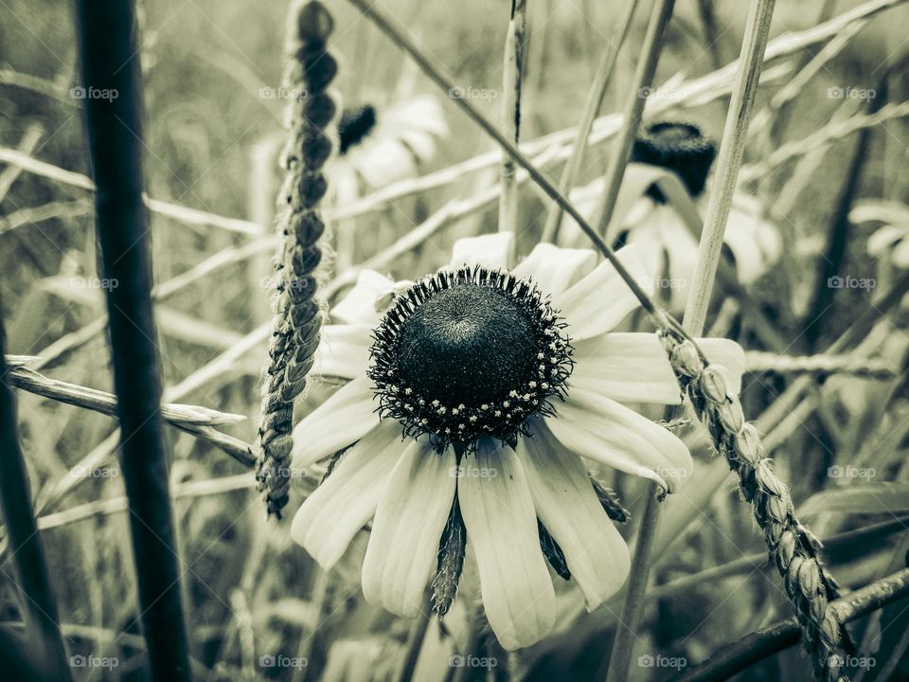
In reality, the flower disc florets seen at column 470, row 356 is 2.0 cm wide.
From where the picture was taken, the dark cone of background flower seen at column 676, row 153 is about 18.8 cm away.
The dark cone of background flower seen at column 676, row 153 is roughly 1.6 cm across.
